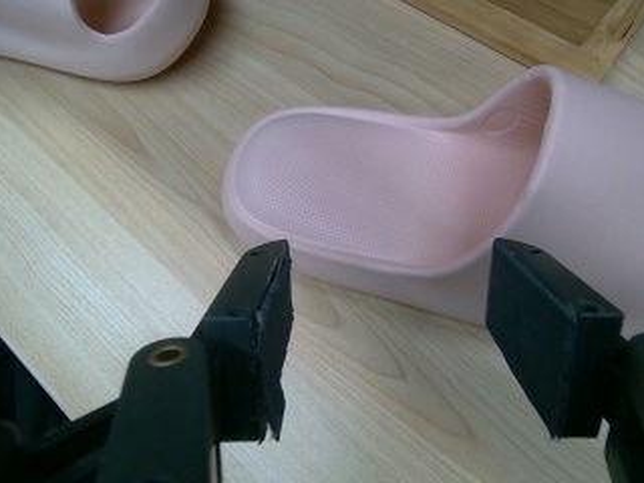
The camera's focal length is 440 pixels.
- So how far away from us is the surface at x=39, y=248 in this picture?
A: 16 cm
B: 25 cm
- B
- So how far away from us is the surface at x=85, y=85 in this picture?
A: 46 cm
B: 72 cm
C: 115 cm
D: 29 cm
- D
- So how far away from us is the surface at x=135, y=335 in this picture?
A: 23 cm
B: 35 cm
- A
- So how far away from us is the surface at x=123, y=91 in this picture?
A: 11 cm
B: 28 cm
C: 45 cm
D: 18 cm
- B
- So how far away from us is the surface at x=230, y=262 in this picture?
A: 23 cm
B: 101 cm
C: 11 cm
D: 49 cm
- A
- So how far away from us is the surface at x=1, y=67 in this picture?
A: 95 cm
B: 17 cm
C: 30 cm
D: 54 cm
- C
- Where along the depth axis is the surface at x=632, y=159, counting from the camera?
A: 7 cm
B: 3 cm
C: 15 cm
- C
